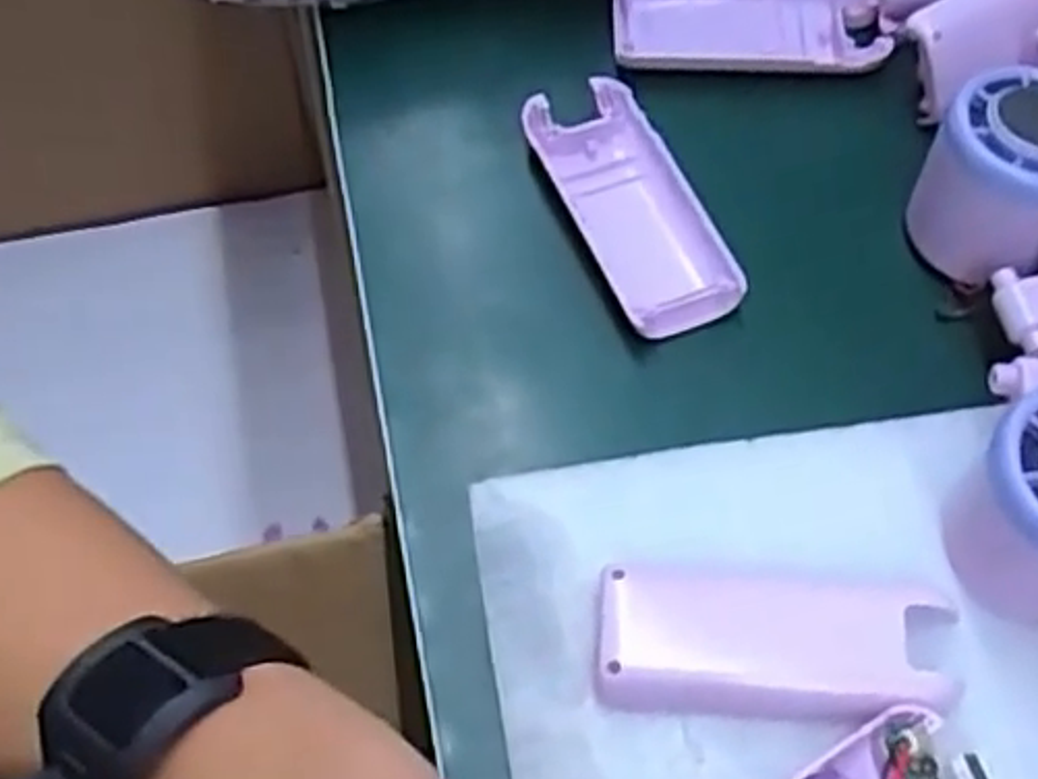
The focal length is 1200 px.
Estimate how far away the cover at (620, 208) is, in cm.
43.2
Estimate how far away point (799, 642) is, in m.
0.343
